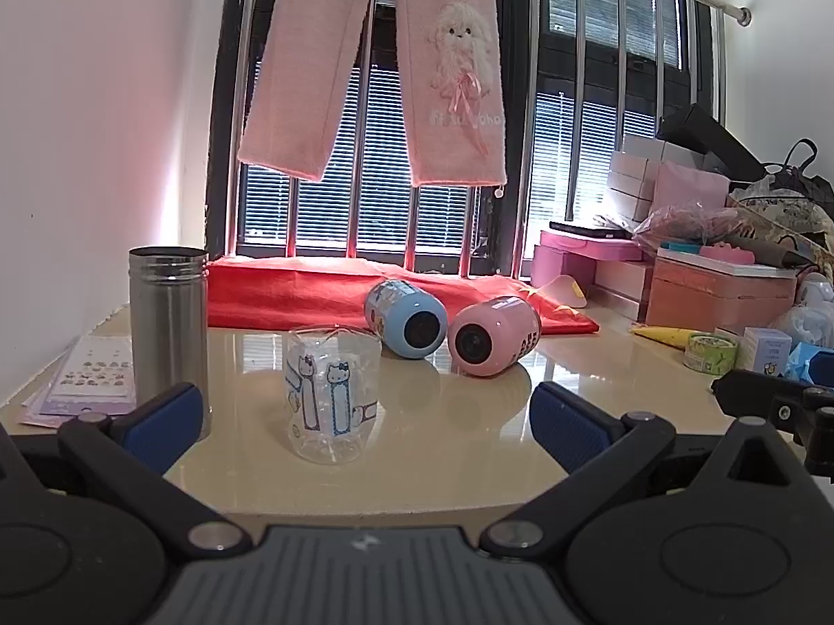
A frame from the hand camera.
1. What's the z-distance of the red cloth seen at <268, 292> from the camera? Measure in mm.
Close to 800 millimetres.
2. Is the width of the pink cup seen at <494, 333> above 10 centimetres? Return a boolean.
false
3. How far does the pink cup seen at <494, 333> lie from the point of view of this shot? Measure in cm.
53.9 centimetres or so.
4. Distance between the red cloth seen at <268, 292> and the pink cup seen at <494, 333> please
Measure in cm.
39.5 centimetres
